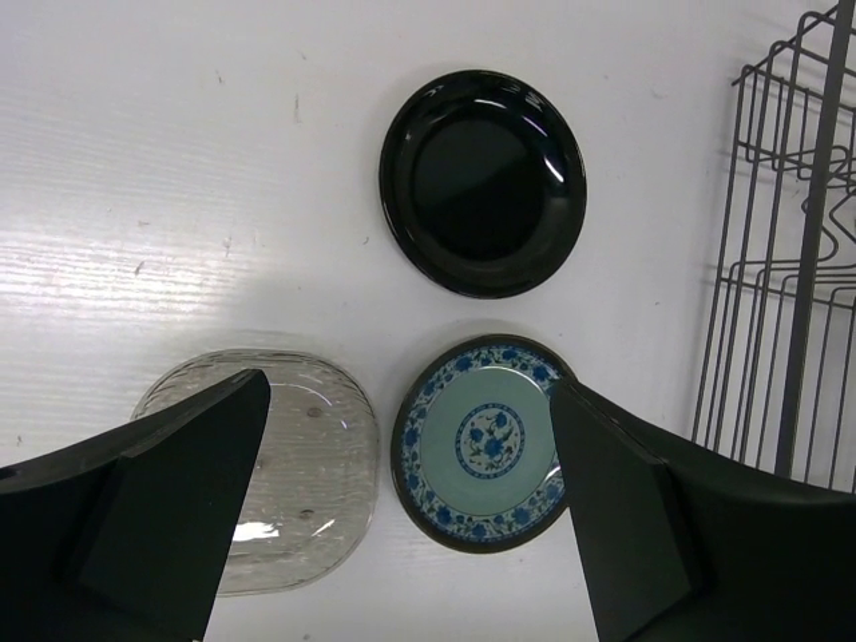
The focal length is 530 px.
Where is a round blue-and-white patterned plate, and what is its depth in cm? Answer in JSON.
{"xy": [476, 474], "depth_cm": 36.7}
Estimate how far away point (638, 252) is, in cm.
40.7
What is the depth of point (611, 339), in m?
0.40
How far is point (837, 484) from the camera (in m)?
0.49
